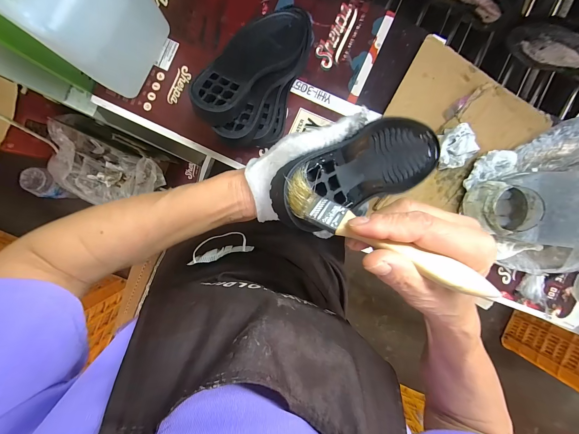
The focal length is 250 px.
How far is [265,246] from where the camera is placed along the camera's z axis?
1.283 feet

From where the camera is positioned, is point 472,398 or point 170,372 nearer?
point 170,372

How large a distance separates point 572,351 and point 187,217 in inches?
60.58

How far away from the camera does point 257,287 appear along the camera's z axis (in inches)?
9.42

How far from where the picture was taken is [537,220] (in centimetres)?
33.7

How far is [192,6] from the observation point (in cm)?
39.0

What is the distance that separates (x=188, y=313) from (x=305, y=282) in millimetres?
205

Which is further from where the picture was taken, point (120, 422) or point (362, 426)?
point (362, 426)

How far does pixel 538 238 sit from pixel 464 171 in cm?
13.6

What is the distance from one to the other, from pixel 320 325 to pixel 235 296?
75mm

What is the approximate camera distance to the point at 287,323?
18.5 centimetres

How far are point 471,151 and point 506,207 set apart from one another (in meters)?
0.105

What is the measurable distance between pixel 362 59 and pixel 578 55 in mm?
353

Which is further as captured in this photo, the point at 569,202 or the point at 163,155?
the point at 163,155

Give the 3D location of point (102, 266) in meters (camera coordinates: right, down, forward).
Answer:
(-0.177, 0.046, 0.238)

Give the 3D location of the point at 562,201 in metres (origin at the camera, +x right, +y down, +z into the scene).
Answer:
(0.363, -0.021, 0.335)

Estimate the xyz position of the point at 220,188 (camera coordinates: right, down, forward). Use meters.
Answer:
(-0.065, -0.026, 0.236)

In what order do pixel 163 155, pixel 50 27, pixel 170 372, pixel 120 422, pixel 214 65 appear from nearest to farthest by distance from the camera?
1. pixel 120 422
2. pixel 170 372
3. pixel 50 27
4. pixel 214 65
5. pixel 163 155

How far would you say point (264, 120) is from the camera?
1.158 ft

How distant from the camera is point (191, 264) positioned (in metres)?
0.354

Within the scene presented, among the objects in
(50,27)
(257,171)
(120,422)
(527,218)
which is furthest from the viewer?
(527,218)

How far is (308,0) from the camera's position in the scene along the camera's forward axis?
1.308 ft

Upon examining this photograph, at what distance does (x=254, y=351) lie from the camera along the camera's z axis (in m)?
0.155
